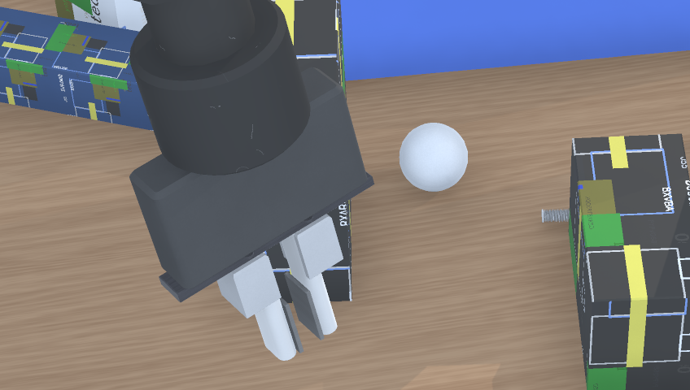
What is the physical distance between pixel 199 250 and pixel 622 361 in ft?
0.878

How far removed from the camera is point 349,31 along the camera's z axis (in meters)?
1.355

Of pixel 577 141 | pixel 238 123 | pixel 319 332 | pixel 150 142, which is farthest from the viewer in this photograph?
pixel 150 142

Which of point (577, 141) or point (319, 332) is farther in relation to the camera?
point (577, 141)

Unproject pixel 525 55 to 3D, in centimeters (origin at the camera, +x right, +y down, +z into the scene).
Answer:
(11.0, -8.5, 138.1)

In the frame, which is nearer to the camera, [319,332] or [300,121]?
[300,121]

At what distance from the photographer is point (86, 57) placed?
135.2 cm

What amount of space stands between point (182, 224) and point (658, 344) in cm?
29.0

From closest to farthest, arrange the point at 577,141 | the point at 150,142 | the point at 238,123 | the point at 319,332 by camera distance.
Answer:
1. the point at 238,123
2. the point at 319,332
3. the point at 577,141
4. the point at 150,142

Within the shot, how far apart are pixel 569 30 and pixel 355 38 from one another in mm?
130

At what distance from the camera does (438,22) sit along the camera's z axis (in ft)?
4.448

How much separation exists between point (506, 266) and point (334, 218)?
11.8 cm

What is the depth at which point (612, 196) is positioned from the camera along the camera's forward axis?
1.200 meters

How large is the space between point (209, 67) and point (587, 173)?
12.01 inches

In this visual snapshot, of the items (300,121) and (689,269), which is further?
(689,269)

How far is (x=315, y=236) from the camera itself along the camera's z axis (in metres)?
1.073

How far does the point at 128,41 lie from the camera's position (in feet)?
4.463

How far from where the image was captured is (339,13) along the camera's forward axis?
1214mm

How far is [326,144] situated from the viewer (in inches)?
41.25

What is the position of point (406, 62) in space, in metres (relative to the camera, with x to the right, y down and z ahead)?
(0.037, -0.081, 1.377)

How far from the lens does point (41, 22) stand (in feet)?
4.515

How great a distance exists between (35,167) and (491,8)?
28.8 cm

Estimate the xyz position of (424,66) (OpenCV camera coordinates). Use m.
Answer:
(0.048, -0.079, 1.380)
